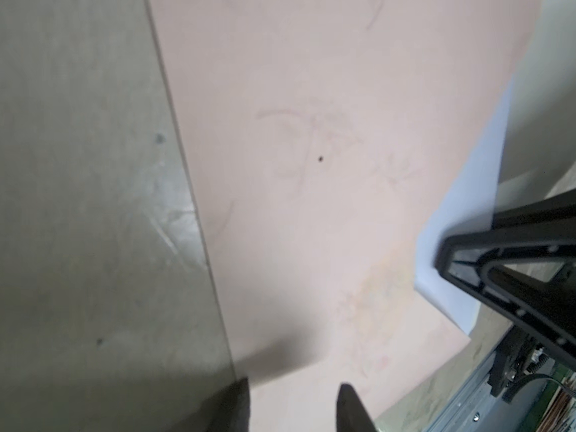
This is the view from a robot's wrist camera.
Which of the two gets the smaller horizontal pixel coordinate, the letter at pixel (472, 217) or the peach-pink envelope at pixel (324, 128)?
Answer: The peach-pink envelope.
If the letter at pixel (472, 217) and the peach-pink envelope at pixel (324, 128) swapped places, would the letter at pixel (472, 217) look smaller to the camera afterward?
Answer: No.
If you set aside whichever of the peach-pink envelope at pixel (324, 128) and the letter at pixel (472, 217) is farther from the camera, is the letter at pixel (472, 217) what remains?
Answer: No.
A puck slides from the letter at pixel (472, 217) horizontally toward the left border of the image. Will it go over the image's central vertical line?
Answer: Yes.
